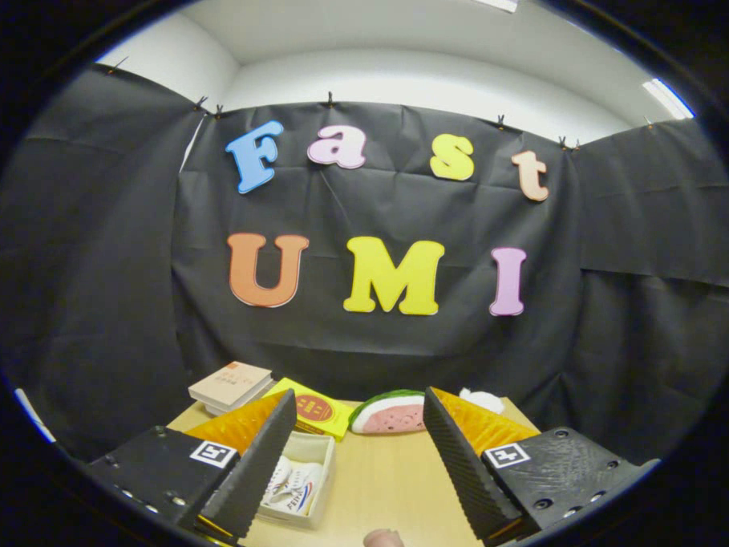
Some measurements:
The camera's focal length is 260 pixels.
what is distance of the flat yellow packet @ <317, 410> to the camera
62.8 centimeters
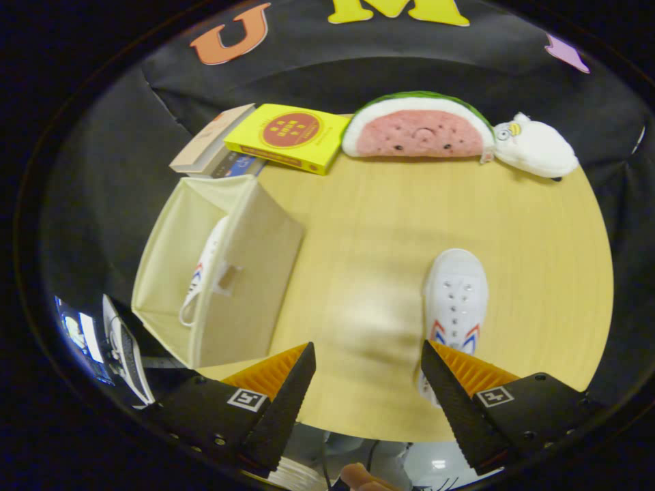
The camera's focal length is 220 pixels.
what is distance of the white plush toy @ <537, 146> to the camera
22.6 centimeters
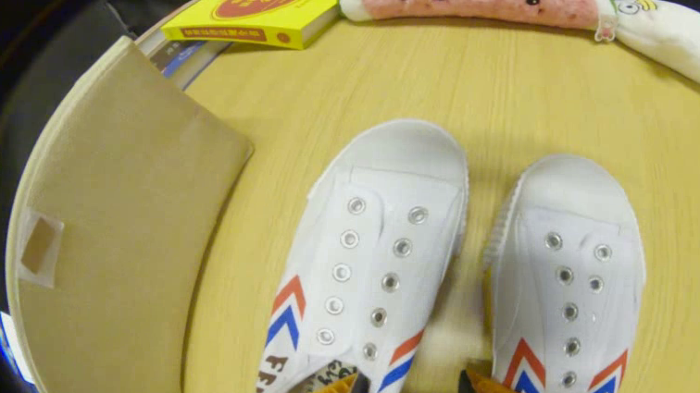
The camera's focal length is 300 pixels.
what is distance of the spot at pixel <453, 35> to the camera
24.8 centimeters
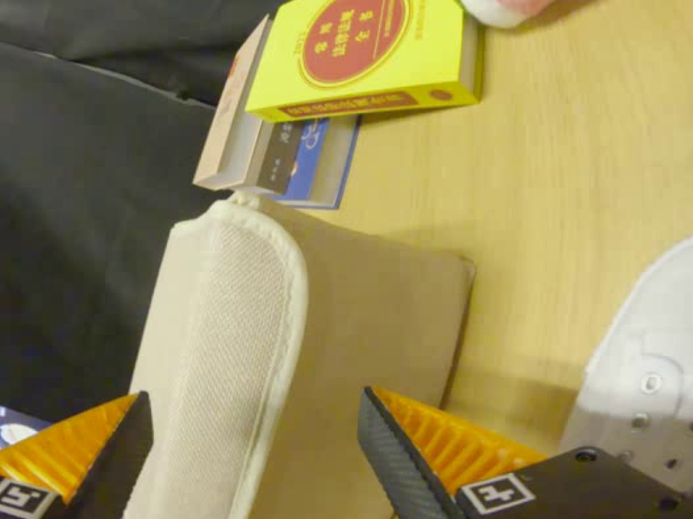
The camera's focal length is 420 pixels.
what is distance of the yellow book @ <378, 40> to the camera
31.9 centimeters
